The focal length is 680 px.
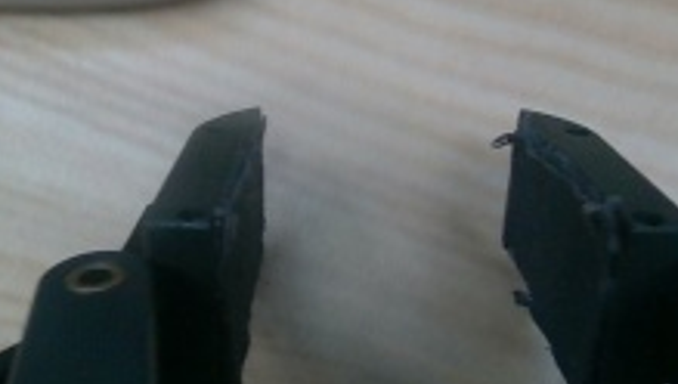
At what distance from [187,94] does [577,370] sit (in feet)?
0.27

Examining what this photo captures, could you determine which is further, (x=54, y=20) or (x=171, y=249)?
(x=54, y=20)

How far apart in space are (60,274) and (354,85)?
7.4cm

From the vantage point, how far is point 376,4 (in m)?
0.14

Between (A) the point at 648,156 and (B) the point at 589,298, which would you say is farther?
(A) the point at 648,156

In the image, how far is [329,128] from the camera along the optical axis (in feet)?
0.41

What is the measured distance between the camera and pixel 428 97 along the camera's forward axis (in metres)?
0.13

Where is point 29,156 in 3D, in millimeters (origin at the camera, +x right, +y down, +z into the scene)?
(-56, -6, 119)

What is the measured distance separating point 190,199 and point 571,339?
0.05m

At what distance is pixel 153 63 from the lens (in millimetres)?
130

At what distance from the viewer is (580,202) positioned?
76mm

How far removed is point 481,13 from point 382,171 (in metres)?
0.04

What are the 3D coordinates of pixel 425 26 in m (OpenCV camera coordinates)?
(0.018, -0.034, 0.137)

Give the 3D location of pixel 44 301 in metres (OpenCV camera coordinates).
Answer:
(-0.028, 0.010, 0.064)

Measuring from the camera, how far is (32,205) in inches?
4.52

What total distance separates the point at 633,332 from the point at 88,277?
5.7 cm

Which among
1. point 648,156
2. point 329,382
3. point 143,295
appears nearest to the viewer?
point 143,295

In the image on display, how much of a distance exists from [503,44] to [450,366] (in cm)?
6.6

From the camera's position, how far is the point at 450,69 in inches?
5.19

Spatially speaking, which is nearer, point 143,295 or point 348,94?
point 143,295

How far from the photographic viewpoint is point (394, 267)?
11.2 cm

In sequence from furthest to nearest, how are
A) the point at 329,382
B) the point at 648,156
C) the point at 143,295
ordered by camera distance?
the point at 648,156
the point at 329,382
the point at 143,295

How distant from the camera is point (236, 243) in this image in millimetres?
77
